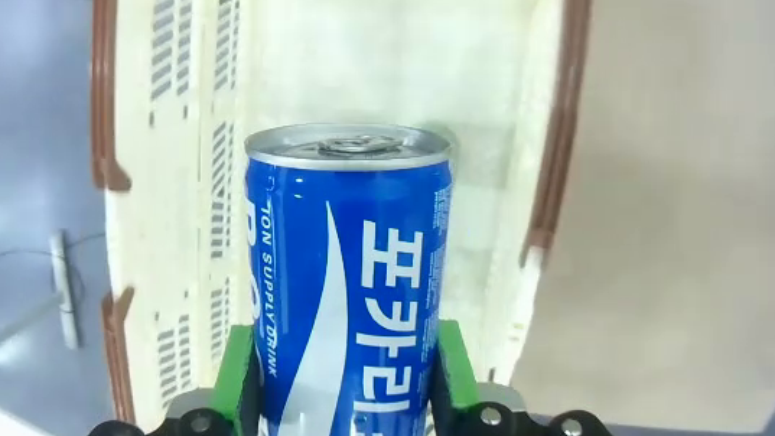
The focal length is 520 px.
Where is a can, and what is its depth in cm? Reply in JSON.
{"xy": [348, 201], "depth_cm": 10.4}
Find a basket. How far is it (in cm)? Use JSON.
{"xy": [241, 23], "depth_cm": 42.1}
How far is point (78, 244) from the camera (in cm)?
173.7
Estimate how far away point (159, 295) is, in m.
0.368
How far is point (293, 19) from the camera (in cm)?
42.9
